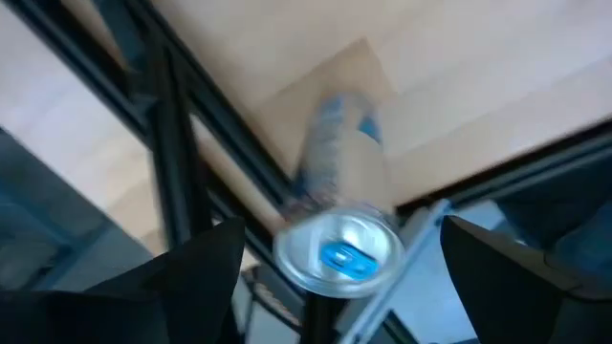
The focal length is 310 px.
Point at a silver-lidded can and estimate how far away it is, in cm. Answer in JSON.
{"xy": [337, 249], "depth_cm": 13.8}
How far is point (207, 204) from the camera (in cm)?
17.6
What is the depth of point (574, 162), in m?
0.24
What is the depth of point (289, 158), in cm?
26.7
